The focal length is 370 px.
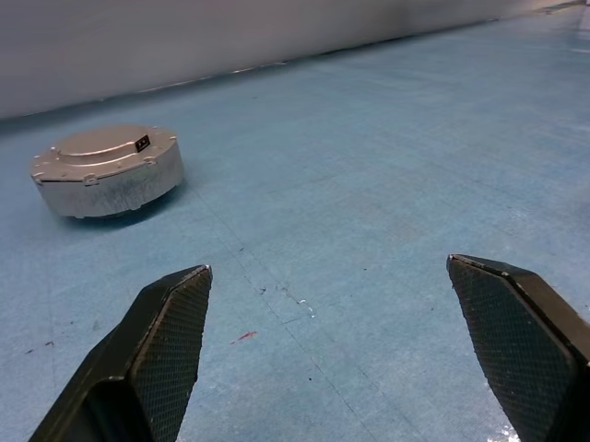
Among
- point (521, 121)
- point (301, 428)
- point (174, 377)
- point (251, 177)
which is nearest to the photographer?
point (174, 377)

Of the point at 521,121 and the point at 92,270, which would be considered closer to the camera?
the point at 92,270

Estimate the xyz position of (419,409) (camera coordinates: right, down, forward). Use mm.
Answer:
(50, 75, 145)

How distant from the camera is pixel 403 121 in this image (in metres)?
0.37

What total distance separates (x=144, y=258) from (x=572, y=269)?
0.25 meters

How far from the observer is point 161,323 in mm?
71

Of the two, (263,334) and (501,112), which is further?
(501,112)

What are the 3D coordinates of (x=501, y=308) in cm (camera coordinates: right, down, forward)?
(4.5, 1.9, 7.8)

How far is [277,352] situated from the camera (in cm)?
16.8

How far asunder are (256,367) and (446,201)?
0.17 meters

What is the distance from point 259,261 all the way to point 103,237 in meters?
0.11

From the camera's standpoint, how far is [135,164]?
0.24 metres

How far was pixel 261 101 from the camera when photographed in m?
0.44

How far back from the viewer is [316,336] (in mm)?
174

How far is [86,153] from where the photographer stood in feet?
0.78

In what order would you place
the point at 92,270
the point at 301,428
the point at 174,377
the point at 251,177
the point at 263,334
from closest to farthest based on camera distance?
the point at 174,377 → the point at 301,428 → the point at 263,334 → the point at 92,270 → the point at 251,177

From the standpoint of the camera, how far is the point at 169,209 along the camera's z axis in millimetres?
258

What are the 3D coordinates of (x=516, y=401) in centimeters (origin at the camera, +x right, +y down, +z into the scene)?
(4.6, 3.7, 7.4)

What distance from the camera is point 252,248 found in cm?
22.4

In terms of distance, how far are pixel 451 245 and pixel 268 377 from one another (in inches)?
5.18

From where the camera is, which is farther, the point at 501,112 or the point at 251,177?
the point at 501,112

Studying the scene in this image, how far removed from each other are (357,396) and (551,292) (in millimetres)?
103
